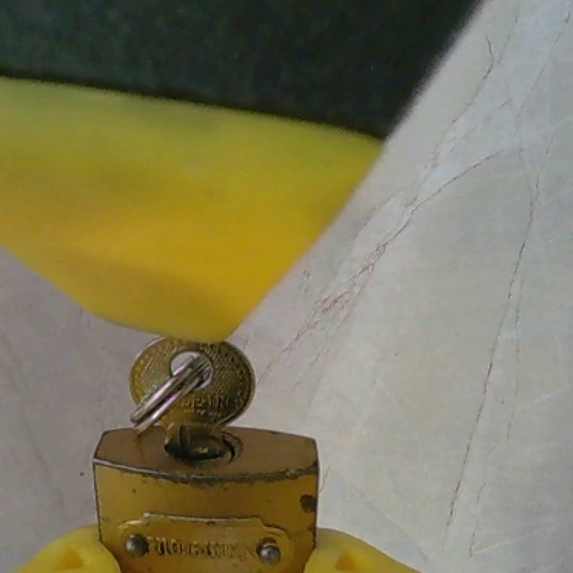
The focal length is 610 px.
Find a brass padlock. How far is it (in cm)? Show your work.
Position in the image: (210, 538)
Endpoints: (99, 525), (315, 529)
Apparent size = √((315 − 99)² + (529 − 525)²) = 216 px
Real size ≈ 2.9 cm
Distance from the camera = focal length × real size ÷ apparent size = 610 × 2.9 ÷ 216 = 8.2 cm
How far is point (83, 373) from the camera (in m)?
0.226
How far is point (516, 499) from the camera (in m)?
0.169
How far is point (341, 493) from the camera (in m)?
0.186
